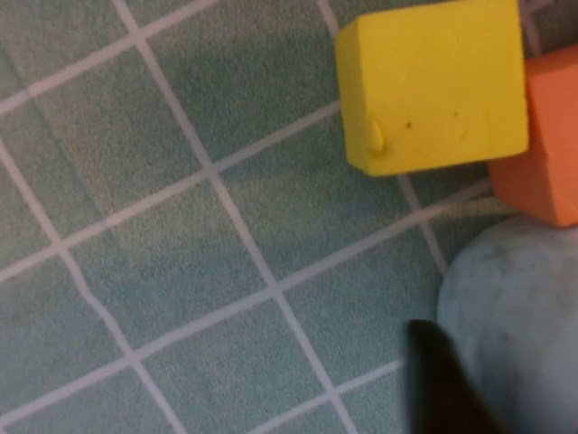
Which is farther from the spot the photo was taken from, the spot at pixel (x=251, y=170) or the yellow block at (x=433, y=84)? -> spot at pixel (x=251, y=170)
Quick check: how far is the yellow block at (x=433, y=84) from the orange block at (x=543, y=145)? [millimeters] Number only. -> 28
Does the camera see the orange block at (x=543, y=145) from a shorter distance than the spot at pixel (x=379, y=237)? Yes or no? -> yes
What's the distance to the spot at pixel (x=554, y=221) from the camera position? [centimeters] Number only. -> 12.4
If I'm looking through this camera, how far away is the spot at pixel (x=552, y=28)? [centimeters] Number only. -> 15.1
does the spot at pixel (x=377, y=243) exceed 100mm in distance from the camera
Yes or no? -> yes
